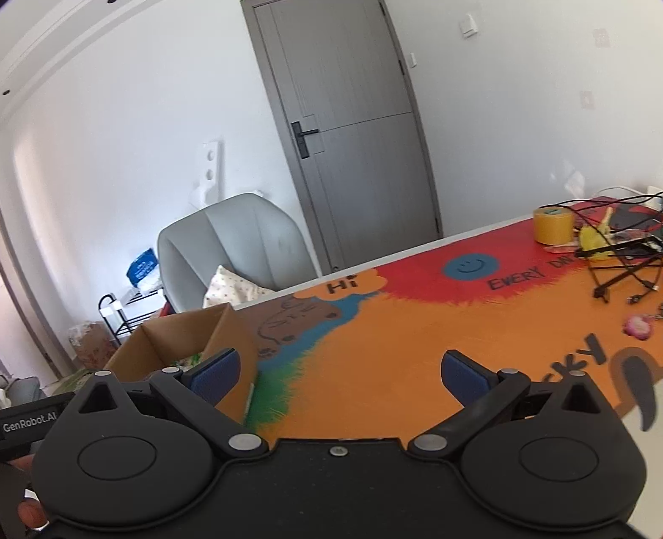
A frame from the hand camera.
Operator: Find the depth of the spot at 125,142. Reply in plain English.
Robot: Roughly 5.3ft from the viewpoint.
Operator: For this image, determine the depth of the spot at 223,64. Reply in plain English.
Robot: Looks like 5.0ft.
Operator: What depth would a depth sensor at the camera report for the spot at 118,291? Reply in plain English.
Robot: The spot at 118,291 sits about 6.5ft away.
